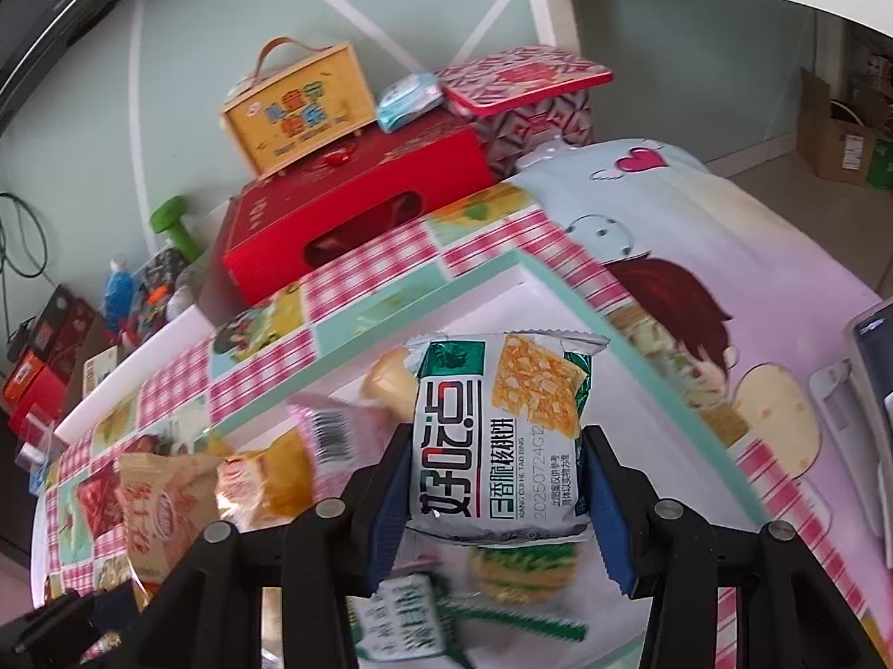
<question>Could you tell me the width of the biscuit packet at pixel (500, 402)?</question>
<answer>4.7 cm</answer>
